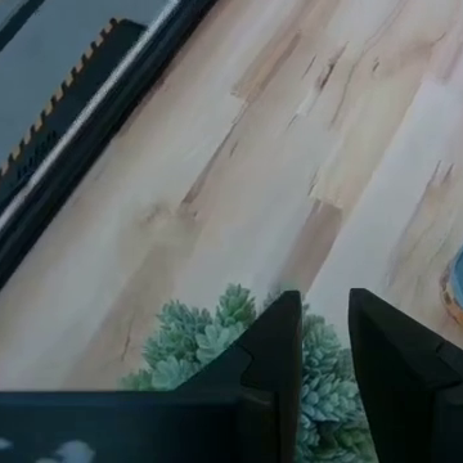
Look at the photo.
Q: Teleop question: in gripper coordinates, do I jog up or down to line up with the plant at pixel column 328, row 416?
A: Down.
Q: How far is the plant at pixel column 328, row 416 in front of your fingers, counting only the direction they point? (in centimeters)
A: 5.1 centimeters.
